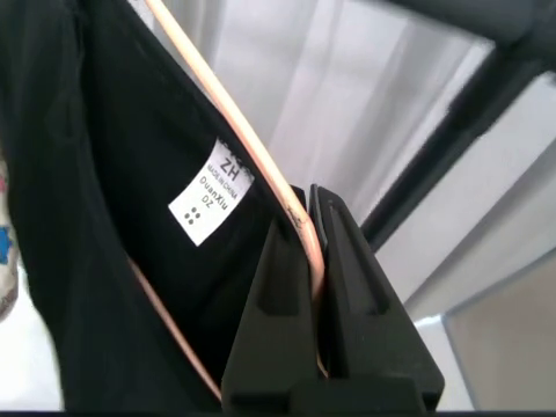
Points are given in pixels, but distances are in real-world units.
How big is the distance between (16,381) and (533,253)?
148.1 centimetres

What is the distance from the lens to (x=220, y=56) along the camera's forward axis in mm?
601

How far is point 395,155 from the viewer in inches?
29.65

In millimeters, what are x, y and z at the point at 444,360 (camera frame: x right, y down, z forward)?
(609, 559, 1350)

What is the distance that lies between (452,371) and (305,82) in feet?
4.038

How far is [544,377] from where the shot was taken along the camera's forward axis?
42.82 inches

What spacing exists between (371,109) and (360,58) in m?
0.100

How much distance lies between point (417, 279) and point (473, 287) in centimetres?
29.5

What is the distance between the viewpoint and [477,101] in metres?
0.176

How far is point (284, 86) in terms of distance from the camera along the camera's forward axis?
63.6cm

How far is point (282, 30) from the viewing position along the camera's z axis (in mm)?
572

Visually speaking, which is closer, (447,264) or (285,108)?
(285,108)

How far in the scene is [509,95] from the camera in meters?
0.171

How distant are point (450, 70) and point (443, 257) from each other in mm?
573

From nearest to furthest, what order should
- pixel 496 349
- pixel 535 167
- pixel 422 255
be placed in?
1. pixel 535 167
2. pixel 422 255
3. pixel 496 349

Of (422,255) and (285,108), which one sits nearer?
(285,108)

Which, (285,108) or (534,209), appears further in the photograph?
(534,209)

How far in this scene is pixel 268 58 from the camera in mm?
603

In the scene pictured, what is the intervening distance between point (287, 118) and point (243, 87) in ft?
0.320

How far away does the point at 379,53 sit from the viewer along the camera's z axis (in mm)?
595

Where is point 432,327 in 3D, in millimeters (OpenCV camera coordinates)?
(602, 463, 1440)

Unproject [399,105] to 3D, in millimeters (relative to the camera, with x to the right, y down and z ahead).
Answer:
(219, -186, 672)

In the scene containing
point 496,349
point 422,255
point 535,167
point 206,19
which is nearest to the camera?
point 206,19
